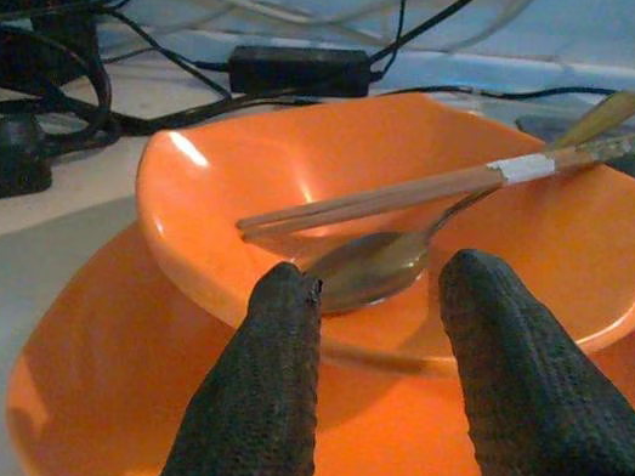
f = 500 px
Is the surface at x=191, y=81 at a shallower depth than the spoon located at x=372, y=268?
No
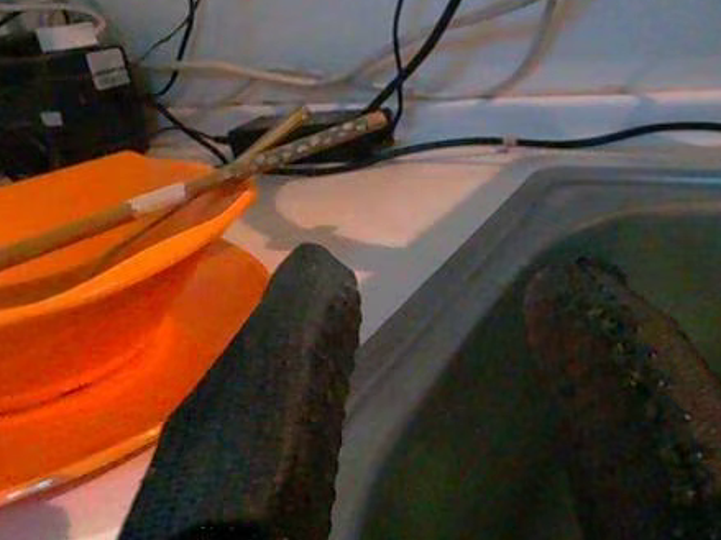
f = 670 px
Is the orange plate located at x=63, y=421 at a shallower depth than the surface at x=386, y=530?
No
